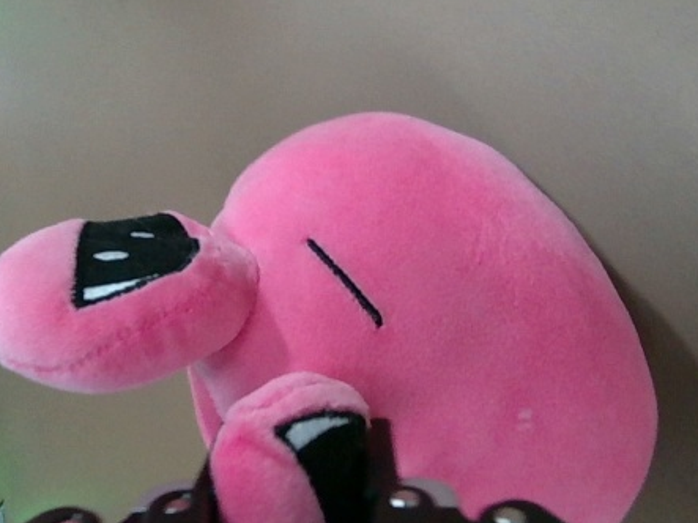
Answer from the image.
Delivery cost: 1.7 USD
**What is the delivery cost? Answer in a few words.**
1.7 USD

**Say the depth of the pink toy at (468, 323). In cm, please. Tell me briefly.**
Somewhere near 18.4cm.

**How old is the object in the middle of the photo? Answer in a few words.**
Can't tell from the photo

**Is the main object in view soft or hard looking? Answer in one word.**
Soft

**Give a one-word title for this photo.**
Plush

